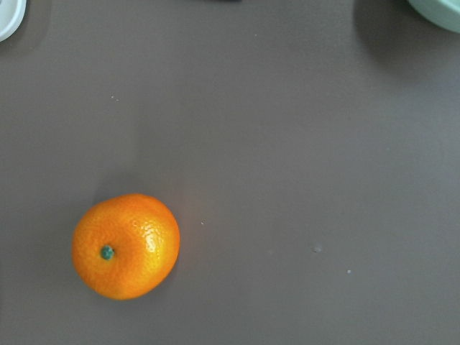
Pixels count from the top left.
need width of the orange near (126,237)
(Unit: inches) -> I'd put it at 2.8 inches.
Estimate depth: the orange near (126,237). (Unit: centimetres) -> Roughly 21.6 centimetres.
